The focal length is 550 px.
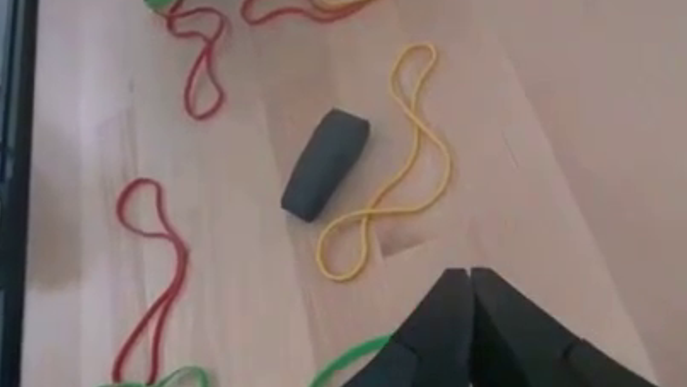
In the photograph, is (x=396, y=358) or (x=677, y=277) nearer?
(x=396, y=358)

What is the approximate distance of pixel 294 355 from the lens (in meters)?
0.271

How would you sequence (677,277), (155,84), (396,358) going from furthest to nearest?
1. (155,84)
2. (677,277)
3. (396,358)

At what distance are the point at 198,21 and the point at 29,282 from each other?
20.2 cm

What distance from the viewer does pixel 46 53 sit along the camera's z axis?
0.465 metres

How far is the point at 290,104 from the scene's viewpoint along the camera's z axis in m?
0.336

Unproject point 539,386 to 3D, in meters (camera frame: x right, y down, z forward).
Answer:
(0.024, 0.024, 0.065)

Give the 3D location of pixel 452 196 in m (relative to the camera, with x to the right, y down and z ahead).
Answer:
(0.054, 0.002, 0.267)

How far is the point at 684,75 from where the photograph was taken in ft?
0.789

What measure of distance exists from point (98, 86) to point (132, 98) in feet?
0.127

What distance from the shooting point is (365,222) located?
0.282 m

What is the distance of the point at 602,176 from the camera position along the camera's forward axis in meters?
0.239

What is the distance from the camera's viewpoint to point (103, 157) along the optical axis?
0.387 meters

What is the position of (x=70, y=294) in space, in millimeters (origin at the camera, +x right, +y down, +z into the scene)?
(-161, 60, 350)

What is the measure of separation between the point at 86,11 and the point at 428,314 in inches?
18.31

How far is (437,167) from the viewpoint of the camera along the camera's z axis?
0.277 metres

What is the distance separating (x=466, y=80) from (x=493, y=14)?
0.043 metres

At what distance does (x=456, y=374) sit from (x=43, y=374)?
0.335 metres

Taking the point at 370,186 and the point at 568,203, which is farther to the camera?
the point at 370,186

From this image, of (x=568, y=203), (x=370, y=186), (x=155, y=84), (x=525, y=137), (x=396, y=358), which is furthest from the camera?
(x=155, y=84)

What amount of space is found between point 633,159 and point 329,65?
17.9 cm

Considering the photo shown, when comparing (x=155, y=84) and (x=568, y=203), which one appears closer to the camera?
(x=568, y=203)

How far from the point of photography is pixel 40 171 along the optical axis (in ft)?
1.344
